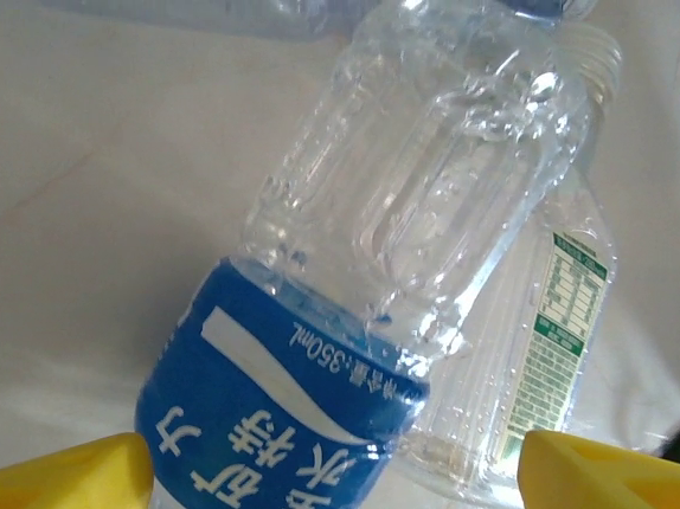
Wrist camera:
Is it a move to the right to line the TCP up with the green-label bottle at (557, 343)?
yes
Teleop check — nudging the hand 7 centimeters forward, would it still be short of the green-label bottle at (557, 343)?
no
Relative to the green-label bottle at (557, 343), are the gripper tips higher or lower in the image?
lower
